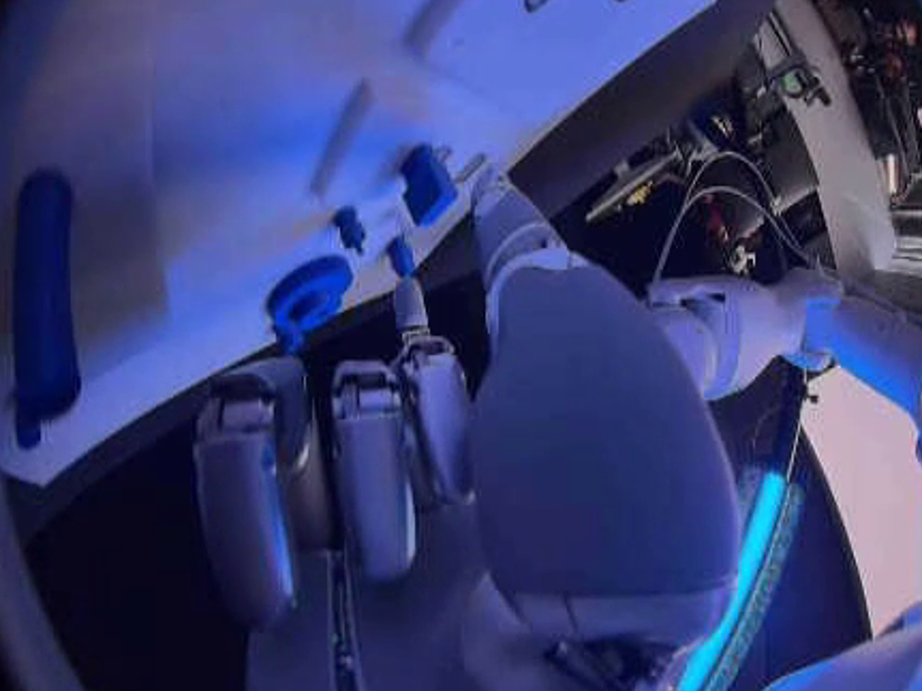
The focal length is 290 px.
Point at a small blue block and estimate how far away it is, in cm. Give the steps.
Location: (428, 180)
Endpoints: (413, 151), (439, 217)
Size in pixels = √((439 - 413)² + (217 - 151)²) = 71 px
Physical size ≈ 3.1 cm
Distance = focal length · physical size / size in pixels = 290 · 3.1 / 71 = 12.7 cm
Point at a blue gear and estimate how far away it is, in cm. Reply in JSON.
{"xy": [306, 292], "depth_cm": 15.8}
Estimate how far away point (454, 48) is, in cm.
8.1
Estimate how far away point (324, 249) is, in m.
0.16
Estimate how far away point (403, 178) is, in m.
0.13
